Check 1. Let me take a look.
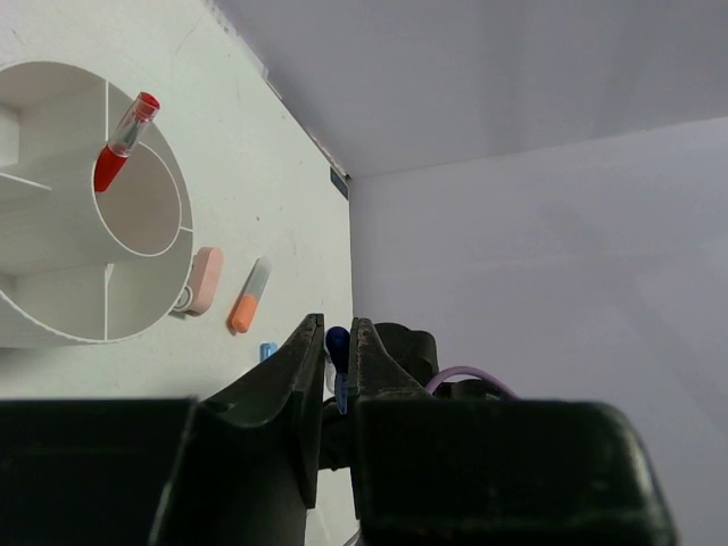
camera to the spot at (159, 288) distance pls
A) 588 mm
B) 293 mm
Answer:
B
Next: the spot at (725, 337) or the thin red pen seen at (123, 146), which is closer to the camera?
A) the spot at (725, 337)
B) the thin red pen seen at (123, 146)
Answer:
B
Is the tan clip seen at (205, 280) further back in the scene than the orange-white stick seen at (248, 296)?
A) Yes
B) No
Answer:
B
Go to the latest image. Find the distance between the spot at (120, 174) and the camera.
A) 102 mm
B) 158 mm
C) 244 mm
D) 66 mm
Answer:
C
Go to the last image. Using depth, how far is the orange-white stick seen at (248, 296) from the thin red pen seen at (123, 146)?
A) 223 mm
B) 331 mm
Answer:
B
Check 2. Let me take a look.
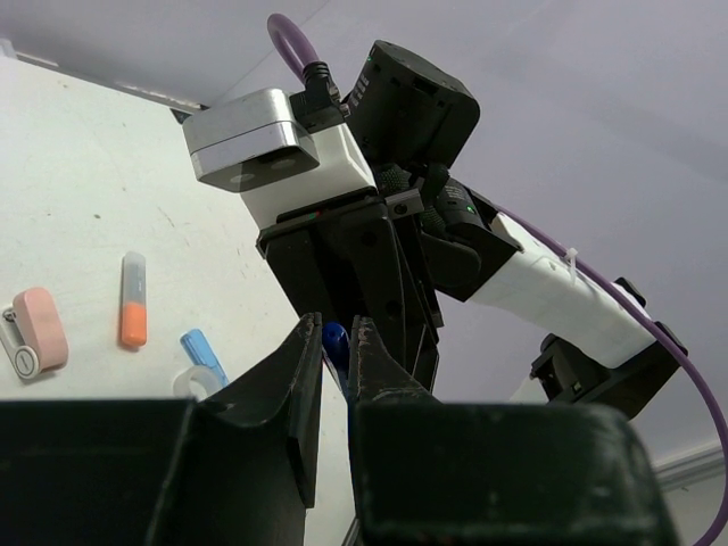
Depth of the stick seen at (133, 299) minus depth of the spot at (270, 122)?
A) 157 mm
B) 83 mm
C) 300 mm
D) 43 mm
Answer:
C
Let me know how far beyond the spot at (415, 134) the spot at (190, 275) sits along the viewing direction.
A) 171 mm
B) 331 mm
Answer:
B
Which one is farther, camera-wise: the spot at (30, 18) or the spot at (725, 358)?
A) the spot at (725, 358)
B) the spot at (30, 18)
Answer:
A
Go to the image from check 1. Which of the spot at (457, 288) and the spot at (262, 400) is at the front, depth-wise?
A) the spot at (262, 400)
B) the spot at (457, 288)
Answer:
A
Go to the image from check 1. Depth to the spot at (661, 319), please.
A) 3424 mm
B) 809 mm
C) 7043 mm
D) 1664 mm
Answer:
B
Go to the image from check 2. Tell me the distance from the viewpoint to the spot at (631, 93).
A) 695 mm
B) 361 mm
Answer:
A
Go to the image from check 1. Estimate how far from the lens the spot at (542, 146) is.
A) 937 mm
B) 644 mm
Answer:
A
